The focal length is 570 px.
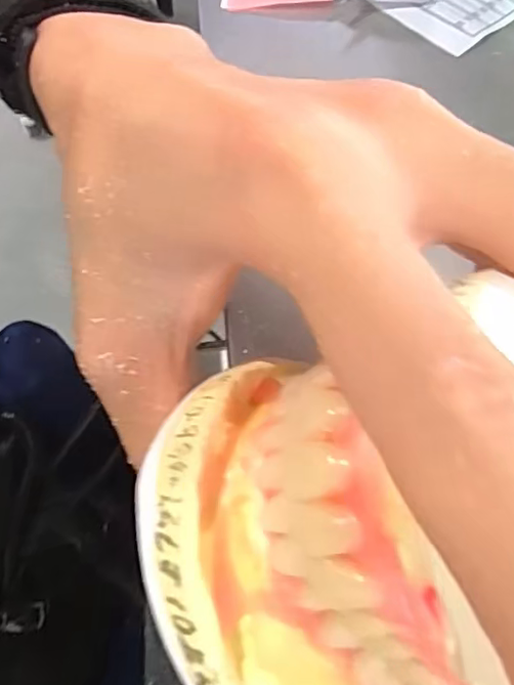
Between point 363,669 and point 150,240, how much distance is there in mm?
75

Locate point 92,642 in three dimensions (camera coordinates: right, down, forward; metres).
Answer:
(-0.106, 0.178, 0.421)

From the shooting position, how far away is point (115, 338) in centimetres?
11.7

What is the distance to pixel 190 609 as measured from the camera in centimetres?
9.6

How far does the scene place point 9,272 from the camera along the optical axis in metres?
1.28

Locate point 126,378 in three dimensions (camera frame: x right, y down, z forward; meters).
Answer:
(-0.026, 0.005, 0.118)

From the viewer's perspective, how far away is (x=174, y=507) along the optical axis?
9.8 centimetres

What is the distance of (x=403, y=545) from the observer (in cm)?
8.1

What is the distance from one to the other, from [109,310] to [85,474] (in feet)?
0.92

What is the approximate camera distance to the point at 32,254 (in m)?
1.29

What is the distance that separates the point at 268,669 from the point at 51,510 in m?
0.29

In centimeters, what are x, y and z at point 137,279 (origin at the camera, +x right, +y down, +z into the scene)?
(-2.4, -1.4, 11.2)

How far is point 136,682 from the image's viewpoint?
1.407 ft

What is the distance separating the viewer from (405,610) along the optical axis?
0.08 m

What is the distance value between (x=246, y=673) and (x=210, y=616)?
0.038 feet

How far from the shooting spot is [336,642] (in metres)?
0.10

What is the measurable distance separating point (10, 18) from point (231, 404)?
0.13m
